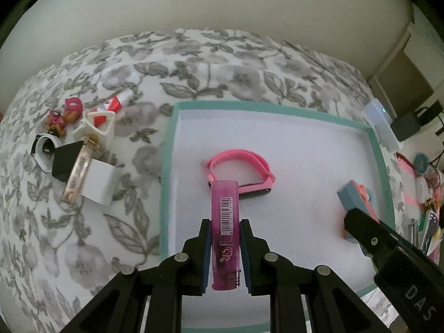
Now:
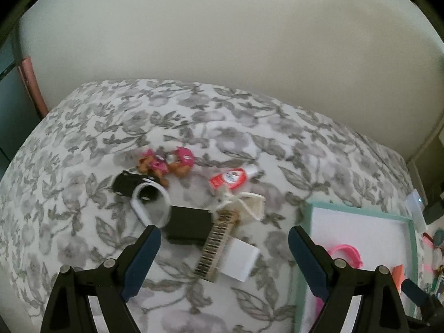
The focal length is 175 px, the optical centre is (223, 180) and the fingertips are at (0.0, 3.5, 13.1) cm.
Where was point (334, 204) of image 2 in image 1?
[219, 101]
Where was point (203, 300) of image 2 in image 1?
[84, 230]
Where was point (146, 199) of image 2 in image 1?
[47, 150]
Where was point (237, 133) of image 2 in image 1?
[123, 68]
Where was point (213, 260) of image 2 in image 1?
[67, 184]
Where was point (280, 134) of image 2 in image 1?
[171, 55]
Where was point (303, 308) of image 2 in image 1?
[167, 231]
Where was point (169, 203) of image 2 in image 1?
[56, 146]
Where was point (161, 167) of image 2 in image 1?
[58, 121]
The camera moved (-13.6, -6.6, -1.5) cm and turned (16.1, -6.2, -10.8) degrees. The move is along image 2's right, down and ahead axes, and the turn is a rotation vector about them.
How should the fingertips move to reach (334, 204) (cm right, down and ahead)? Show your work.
Match in image 1: (219, 101)
Lens distortion: too large to triangulate
Depth by eye ≈ 20.6 cm
Right of the camera ≈ 15.5 cm
Down from the camera ≈ 3.3 cm
Offset = (right, down, depth) - fingertips = (15.5, 3.3, 20.6) - (0.0, 3.5, 13.1) = (15.5, -0.2, 7.5) cm
Between the fingers? no
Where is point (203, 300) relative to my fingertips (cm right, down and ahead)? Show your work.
Match in image 1: (84, 230)
Lens distortion: too large to triangulate
Depth by eye ≈ 16.5 cm
Right of the camera ≈ -2.3 cm
Down from the camera ≈ 13.8 cm
Offset = (right, down, depth) - fingertips = (-2.3, 13.8, 16.5) - (0.0, 3.5, 13.1) = (-2.3, 10.3, 3.4) cm
Between the fingers? no
